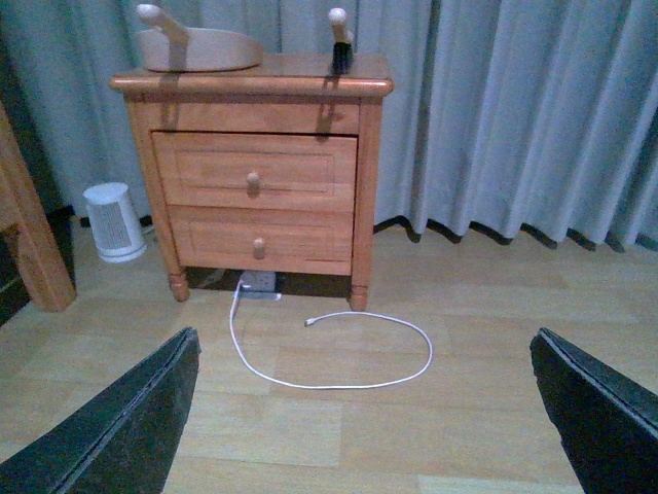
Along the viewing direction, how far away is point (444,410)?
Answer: 28.6 inches
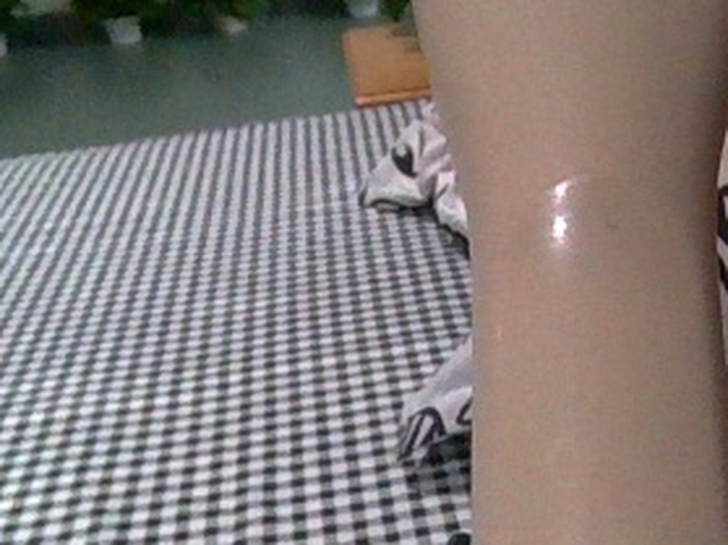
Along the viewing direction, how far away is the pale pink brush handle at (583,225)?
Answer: 3.6 inches
